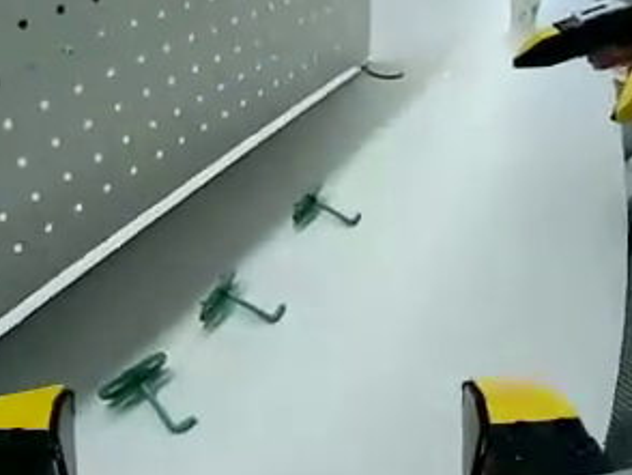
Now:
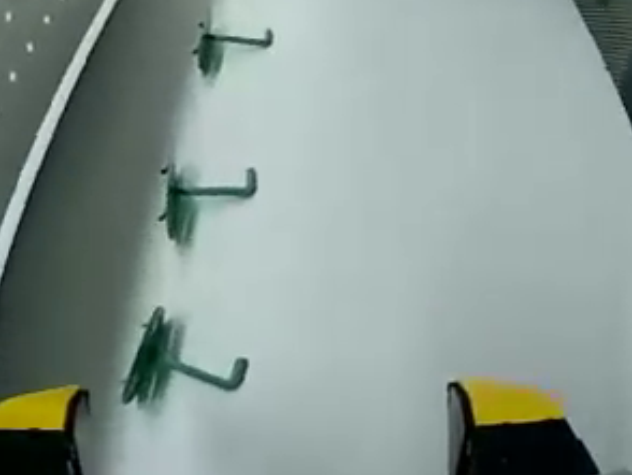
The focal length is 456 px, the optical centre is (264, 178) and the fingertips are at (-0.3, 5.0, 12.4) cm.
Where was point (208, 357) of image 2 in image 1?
[176, 405]
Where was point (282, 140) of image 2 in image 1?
[324, 297]
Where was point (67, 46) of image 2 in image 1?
[193, 166]
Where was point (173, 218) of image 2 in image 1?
[211, 308]
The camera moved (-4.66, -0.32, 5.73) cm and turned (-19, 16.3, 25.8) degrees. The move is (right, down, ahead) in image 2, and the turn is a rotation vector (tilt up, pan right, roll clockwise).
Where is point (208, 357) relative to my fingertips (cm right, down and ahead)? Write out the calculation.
Same point in image 1: (176, 405)
Lens distortion: too large to triangulate
Depth ~ 18.1 cm
Right of the camera ~ -2.4 cm
Down from the camera ~ 7.5 cm
Offset = (right, down, depth) - fingertips = (-2.4, 7.5, 18.1) - (-0.3, 5.0, 12.4) = (-2.1, 2.5, 5.7) cm
Between the fingers? no
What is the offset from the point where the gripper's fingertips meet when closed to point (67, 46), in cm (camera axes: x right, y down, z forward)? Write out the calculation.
Same point in image 1: (193, 166)
Lens distortion: too large to triangulate
Depth ~ 28.1 cm
Right of the camera ~ -13.4 cm
Down from the camera ~ -9.0 cm
Offset = (right, down, depth) - fingertips = (-13.4, -9.0, 28.1) - (-0.3, 5.0, 12.4) = (-13.1, -14.0, 15.7) cm
Between the fingers? no
